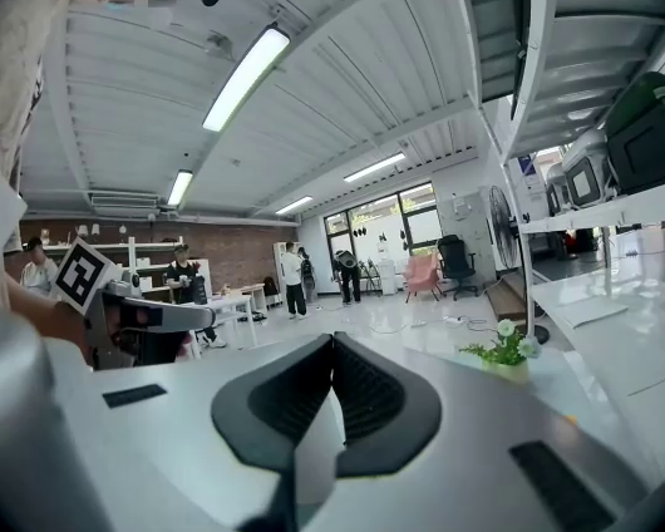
camera depth of the point at (510, 299) (meters):
2.0
depth of the point at (469, 188) (meters):
3.2
depth of the point at (277, 79) (meters):
1.3
the point at (232, 143) z-depth (meters):
2.2
the point at (220, 259) distance to camera (meters):
4.2
distance between the point at (369, 108) and the point at (469, 188) (meters):
2.7
the point at (369, 108) distance to camera (meters):
1.9
d(the point at (220, 259), the point at (277, 79)) (meters):
3.9
